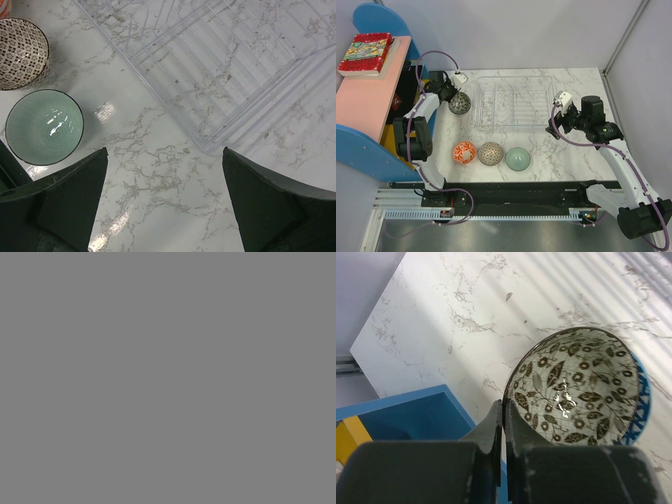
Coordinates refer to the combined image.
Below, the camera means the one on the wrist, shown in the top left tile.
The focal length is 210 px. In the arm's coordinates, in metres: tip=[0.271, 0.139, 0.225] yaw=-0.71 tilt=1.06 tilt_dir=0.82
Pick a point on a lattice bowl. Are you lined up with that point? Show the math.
Lattice bowl: pixel (20, 53)
Where the gripper would land if lowered vertically: (157, 161)
Error right in the picture: about -0.240 m
Error up in the picture: about 0.187 m
Picture right, in the arm's axes = (cos(yaw), sin(yaw)) = (cos(-0.71), sin(-0.71)) = (0.758, -0.652)
Picture up, in the arm's axes = (-sin(yaw), cos(yaw)) = (0.652, 0.758)
Move = error right * picture right + error up * picture up = -0.240 * (0.758, -0.652) + 0.187 * (0.652, 0.758) = (-0.060, 0.298) m
Target = tip + move = (0.271, 0.139) + (-0.060, 0.298) = (0.211, 0.437) m
Distance to move = sqrt((-0.060)^2 + 0.298^2) = 0.304 m
Lined up (within 0.02 m)? 0.304 >= 0.02, so no
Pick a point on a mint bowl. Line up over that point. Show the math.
Mint bowl: pixel (44, 126)
Where the gripper would land if lowered vertically: (157, 161)
Error right in the picture: about -0.183 m
Error up in the picture: about 0.056 m
Picture right, in the arm's axes = (cos(yaw), sin(yaw)) = (cos(-0.71), sin(-0.71)) = (0.758, -0.652)
Picture up, in the arm's axes = (-sin(yaw), cos(yaw)) = (0.652, 0.758)
Move = error right * picture right + error up * picture up = -0.183 * (0.758, -0.652) + 0.056 * (0.652, 0.758) = (-0.102, 0.162) m
Target = tip + move = (0.271, 0.139) + (-0.102, 0.162) = (0.169, 0.301) m
Distance to move = sqrt((-0.102)^2 + 0.162^2) = 0.191 m
Lined up already (within 0.02 m)? 0.191 >= 0.02, so no
